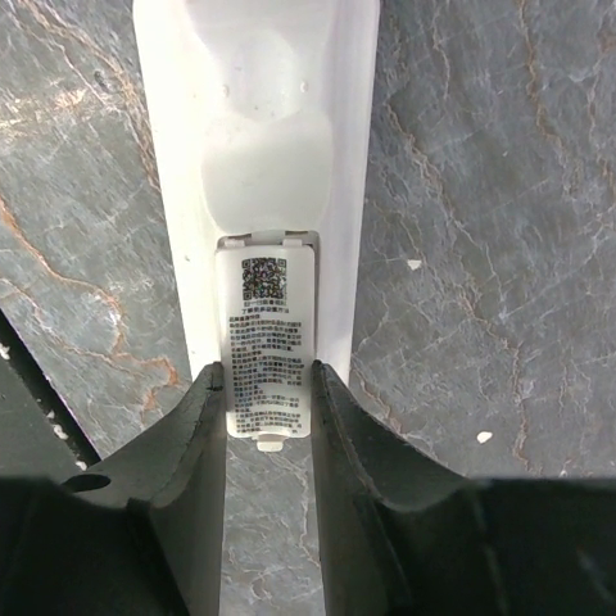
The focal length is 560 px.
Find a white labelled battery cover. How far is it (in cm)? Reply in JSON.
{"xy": [265, 272], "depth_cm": 13.6}
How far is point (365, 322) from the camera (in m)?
0.182
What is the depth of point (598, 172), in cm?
15.4
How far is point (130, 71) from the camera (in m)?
0.126
